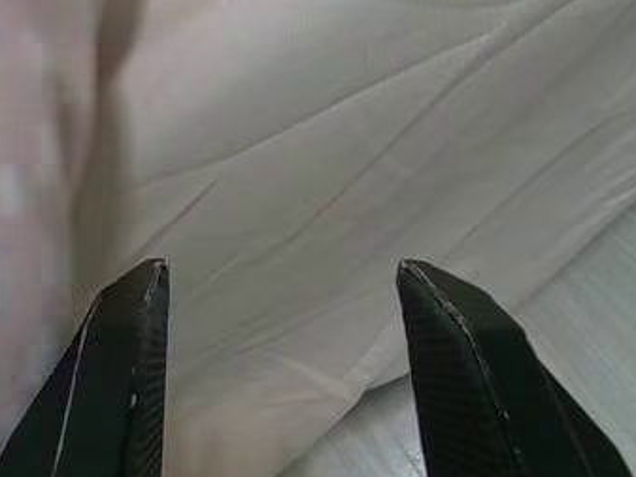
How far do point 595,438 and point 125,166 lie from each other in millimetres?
115

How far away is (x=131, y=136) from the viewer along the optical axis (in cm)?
16.2

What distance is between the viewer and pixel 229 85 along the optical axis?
0.167 m

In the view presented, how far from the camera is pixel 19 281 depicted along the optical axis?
89mm

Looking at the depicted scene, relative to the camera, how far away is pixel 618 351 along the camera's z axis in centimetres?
57.0

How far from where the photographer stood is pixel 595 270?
598mm

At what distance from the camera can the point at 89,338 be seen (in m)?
0.085

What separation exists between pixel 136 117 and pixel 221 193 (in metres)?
0.033

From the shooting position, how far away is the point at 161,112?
16.3 cm

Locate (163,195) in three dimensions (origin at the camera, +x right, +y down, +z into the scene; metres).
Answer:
(-0.036, -0.010, 0.176)

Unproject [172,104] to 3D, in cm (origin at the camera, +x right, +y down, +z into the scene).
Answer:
(-3.2, -2.9, 16.3)

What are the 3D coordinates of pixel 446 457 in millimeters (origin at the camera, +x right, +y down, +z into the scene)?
(15, 26, 94)

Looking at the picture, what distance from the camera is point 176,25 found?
0.156 meters

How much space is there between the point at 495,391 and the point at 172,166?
0.108m

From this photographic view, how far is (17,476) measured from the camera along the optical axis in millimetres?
70

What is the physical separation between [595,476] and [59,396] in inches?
2.09
